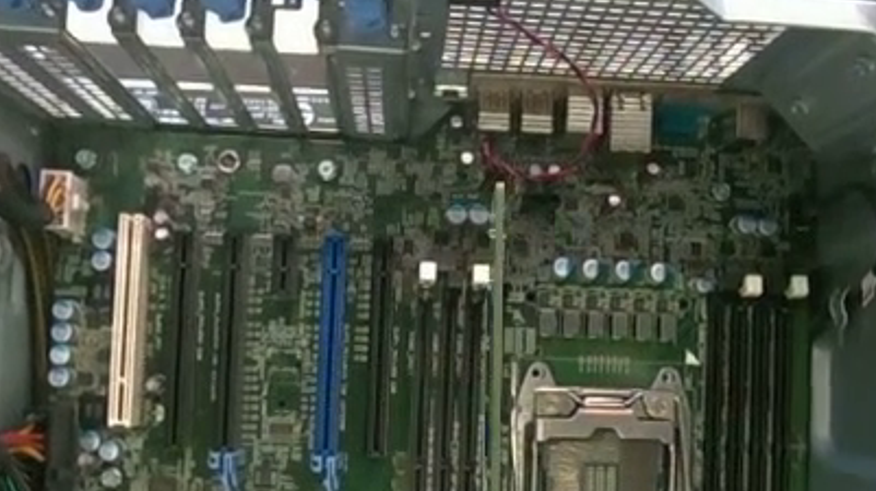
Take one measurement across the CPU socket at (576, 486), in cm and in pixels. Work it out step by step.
Real size ≈ 7.7 cm
Endpoints: (512, 485), (691, 488)
Size in the image = √((691 − 512)² + (488 − 485)²) = 179 px
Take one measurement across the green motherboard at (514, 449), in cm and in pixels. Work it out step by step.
Real size ≈ 30.4 cm
Endpoints: (75, 462), (804, 442)
Size in the image = √((804 − 75)² + (462 − 442)²) = 729 px
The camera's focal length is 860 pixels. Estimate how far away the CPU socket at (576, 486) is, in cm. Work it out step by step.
Distance = focal length × real size ÷ size in the image = 860 × 7.7 ÷ 179 = 37.0 cm
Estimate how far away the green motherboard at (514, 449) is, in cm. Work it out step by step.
Distance = focal length × real size ÷ size in the image = 860 × 30.4 ÷ 729 = 35.9 cm
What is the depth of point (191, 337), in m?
0.354
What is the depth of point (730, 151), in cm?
37.5
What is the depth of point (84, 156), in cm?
35.8
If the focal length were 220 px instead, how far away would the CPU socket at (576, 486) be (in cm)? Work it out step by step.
Distance = focal length × real size ÷ size in the image = 220 × 7.7 ÷ 179 = 9.5 cm
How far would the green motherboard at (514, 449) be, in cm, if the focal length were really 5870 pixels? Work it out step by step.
Distance = focal length × real size ÷ size in the image = 5870 × 30.4 ÷ 729 = 244.8 cm
